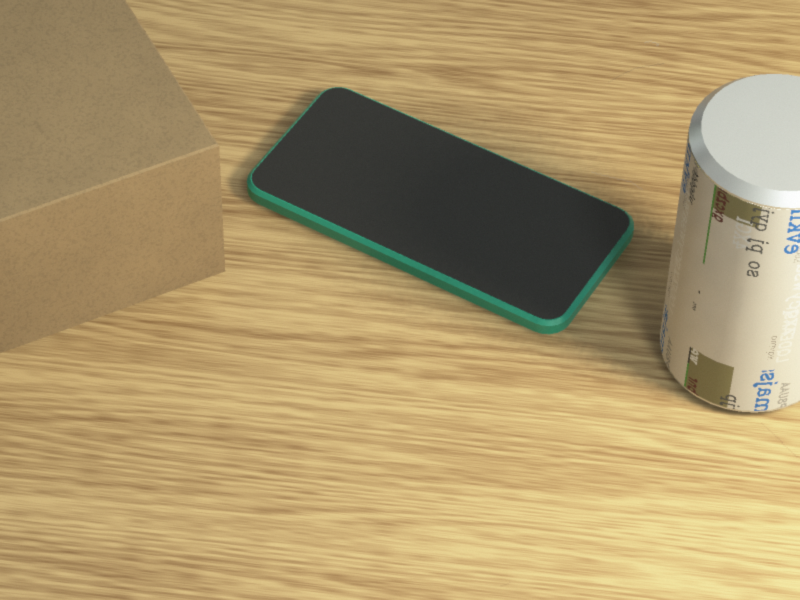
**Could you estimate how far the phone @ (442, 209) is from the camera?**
The estimated depth of the phone @ (442, 209) from the camera is 108.5 centimetres.

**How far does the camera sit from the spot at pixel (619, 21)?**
Relative to the camera, the spot at pixel (619, 21) sits at a depth of 117.0 centimetres.

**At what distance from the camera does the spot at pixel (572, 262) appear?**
The spot at pixel (572, 262) has a depth from the camera of 106.8 centimetres.

